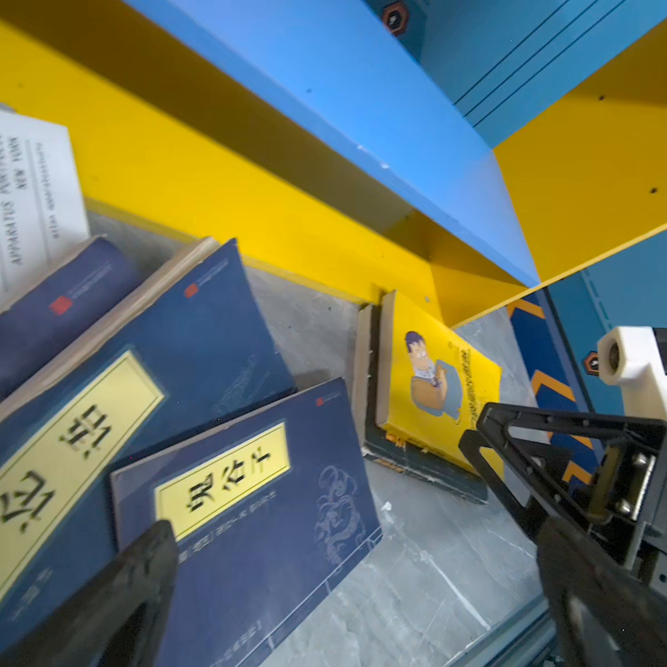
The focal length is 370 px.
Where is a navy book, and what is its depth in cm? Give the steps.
Pixel: (260, 489)
Edges: (221, 427), (285, 637)
Size in pixels = √((285 - 221)² + (637 - 427)²) = 220 px
Actual size ≈ 13.0 cm
Depth = focal length × actual size / size in pixels = 370 × 13.0 / 220 = 21.9 cm
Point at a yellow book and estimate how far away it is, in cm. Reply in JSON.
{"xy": [438, 381], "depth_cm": 41.4}
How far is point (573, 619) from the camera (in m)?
0.084
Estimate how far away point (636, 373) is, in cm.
23.2
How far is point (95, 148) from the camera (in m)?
0.250
